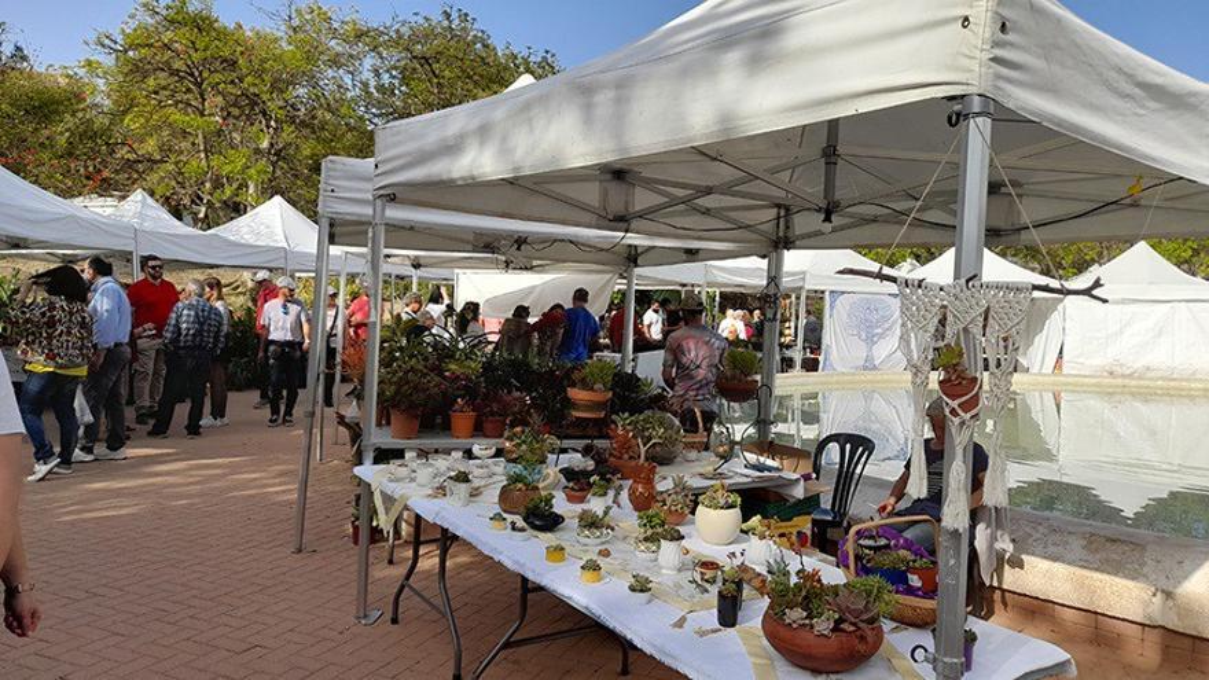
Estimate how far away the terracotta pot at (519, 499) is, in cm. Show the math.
Edges: (498, 494), (540, 494)
Physical span ≈ 17.9 cm
Span in the image = 540 - 498 = 42 px
Focal length ≈ 760 px
Depth = focal length * physical span / span in the image = 760 * 17.9 / 42 = 323.9 cm
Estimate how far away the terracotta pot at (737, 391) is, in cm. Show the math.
Edges: (716, 389), (757, 391)
Physical span ≈ 28.6 cm
Span in the image = sqrt((757 - 716)^2 + (391 - 389)^2) = 41 px
Depth = focal length * physical span / span in the image = 760 * 28.6 / 41 = 530.1 cm
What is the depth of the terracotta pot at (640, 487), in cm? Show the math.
Edges: (642, 462), (642, 511)
Physical span ≈ 21.4 cm
Span in the image = 511 - 462 = 49 px
Depth = focal length * physical span / span in the image = 760 * 21.4 / 49 = 331.9 cm
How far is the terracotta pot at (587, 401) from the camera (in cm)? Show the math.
Edges: (567, 396), (611, 396)
Physical span ≈ 26.8 cm
Span in the image = 611 - 567 = 44 px
Depth = focal length * physical span / span in the image = 760 * 26.8 / 44 = 462.9 cm
